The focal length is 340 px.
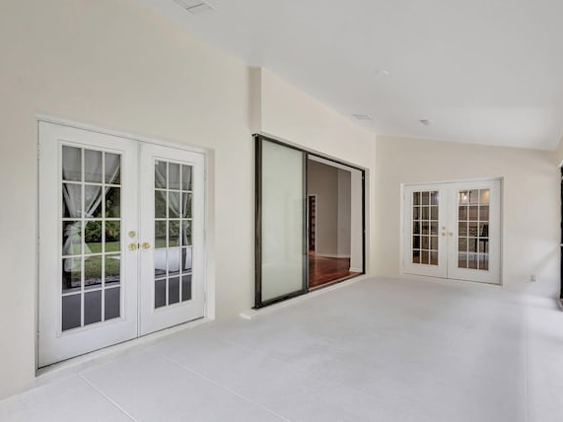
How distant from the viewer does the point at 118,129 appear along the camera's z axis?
10.1ft

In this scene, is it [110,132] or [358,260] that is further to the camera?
[358,260]

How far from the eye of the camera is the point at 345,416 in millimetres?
2107

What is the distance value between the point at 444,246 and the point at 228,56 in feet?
16.9

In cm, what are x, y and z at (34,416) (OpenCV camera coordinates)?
(-154, 128, 217)

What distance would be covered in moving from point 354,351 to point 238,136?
277 centimetres

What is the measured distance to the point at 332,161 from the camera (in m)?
6.23

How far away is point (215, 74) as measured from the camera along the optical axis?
156 inches

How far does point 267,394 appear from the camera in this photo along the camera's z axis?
7.77 ft

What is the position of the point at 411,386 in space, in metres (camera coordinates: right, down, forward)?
(0.95, 1.28, 2.48)

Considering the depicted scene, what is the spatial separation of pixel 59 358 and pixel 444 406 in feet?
9.66

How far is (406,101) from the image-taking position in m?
4.29

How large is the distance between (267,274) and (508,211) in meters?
4.26

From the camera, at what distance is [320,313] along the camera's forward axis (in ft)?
14.3

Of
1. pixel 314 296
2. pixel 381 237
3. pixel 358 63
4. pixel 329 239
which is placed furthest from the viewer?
pixel 329 239

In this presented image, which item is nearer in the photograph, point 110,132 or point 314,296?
point 110,132

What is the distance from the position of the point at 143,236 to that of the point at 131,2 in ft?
7.15

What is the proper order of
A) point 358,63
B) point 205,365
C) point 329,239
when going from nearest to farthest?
point 205,365 → point 358,63 → point 329,239

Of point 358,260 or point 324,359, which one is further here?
point 358,260

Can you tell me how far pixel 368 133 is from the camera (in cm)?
689

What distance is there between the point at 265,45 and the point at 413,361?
3.41 meters

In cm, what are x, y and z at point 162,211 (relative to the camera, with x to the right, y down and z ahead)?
(-126, 1, 363)

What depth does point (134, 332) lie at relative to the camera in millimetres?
3371
